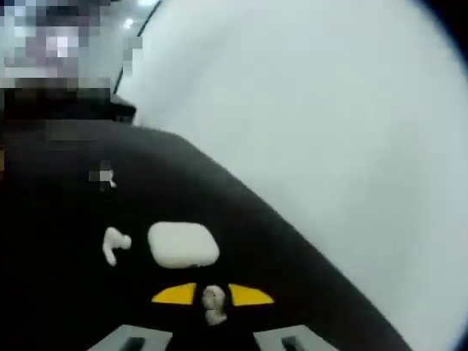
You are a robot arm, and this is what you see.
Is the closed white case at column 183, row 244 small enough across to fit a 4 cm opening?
No
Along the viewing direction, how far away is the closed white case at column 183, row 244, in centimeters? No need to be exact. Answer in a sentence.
The estimated depth of the closed white case at column 183, row 244 from the camera is 14 cm.
